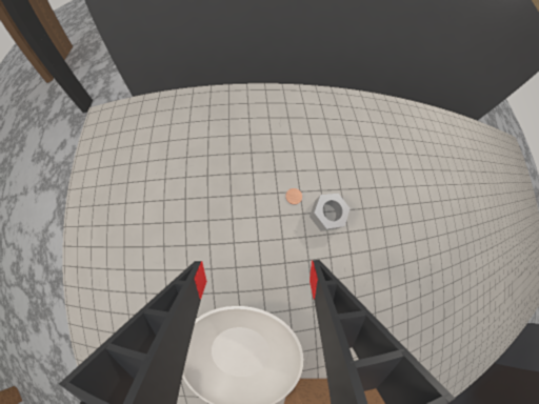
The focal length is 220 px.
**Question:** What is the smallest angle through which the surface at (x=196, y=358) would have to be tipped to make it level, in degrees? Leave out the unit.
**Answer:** 45

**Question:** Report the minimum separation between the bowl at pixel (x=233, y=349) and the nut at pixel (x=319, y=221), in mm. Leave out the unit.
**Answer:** 106

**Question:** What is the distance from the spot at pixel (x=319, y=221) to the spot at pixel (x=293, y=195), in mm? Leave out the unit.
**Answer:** 45

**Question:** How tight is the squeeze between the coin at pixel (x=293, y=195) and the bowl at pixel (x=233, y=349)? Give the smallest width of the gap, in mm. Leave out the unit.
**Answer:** 123

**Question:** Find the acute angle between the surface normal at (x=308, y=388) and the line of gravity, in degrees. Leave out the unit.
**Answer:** 90

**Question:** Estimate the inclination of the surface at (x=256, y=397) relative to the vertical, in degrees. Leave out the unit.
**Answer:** 41

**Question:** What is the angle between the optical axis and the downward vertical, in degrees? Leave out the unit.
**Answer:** 17

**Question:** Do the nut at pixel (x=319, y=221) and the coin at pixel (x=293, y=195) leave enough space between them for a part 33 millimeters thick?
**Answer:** No

